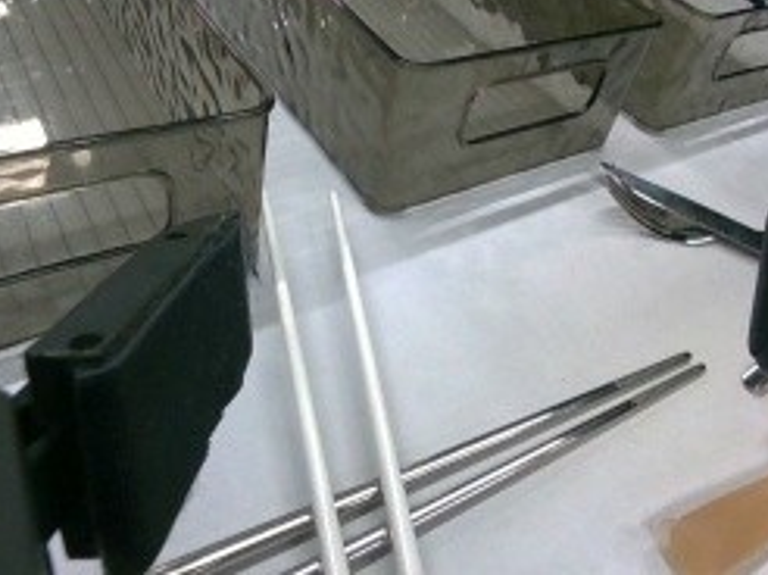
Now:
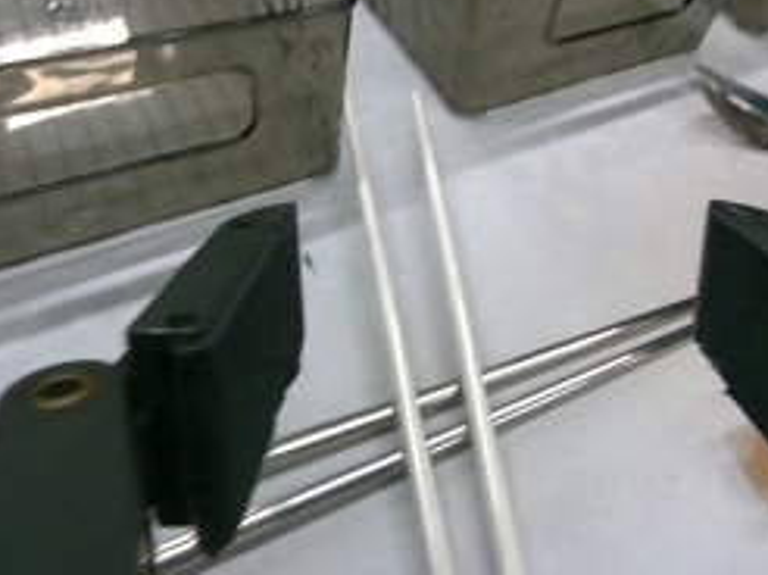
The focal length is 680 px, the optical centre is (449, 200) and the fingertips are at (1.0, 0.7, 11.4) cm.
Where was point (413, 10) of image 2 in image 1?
[331, 114]
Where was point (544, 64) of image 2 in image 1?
[459, 163]
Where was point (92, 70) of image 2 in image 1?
[1, 176]
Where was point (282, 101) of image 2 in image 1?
[200, 203]
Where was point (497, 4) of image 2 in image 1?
[411, 108]
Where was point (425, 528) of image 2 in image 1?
out of view
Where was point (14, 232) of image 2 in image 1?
out of view
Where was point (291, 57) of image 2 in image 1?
[210, 161]
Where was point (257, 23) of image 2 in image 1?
[175, 128]
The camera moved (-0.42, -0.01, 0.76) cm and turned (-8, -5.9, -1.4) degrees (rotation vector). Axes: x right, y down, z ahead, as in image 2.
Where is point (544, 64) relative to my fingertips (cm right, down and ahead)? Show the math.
In image 1: (459, 163)
Lens distortion: small
Corrected for the turn = (459, 163) rotated by (8, 5.9, 1.4) degrees = (532, 67)
Disparity in x = 532 - 544 = -12 px
Pixels from centre = 532 - 449 = 83 px
Depth = (focal length × move right - pixels from centre × move ahead) / disparity = (680 × (-0.42) - 83 × 0.76) / (-12) = (-285.6 - 63.08) / (-12) = -348.68 / (-12) = 29.1 cm
Right of the camera = (x - centre x) × depth / focal length = (544 - 449) × 29.1 / 680 = 4.1 cm
Down from the camera = (y - centre y) × depth / focal length = (64 - 200) × 29.1 / 680 = -5.8 cm
Offset = (right, down, depth) - fingertips = (4.1, -5.8, 29.1) - (1.0, 0.7, 11.4) = (3.1, -6.5, 17.7) cm
Would the fingertips close on that exact spot? no
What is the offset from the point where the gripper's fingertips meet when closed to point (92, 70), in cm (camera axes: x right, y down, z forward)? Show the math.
In image 1: (1, 176)
Lens distortion: small
Corrected for the turn = (1, 176) rotated by (8, 5.9, 1.4) degrees = (91, 74)
Disparity in y = 74 - 70 = 4 px, too small to triangulate
Estimated depth ≈ 17.2 cm
Right of the camera = (x - centre x) × depth / focal length = (92 - 449) × 17.2 / 680 = -9.0 cm
Down from the camera = (y - centre y) × depth / focal length = (70 - 200) × 17.2 / 680 = -3.3 cm
Offset = (right, down, depth) - fingertips = (-9.0, -3.3, 17.2) - (1.0, 0.7, 11.4) = (-10.0, -4.0, 5.8) cm
Would the fingertips close on that exact spot? no
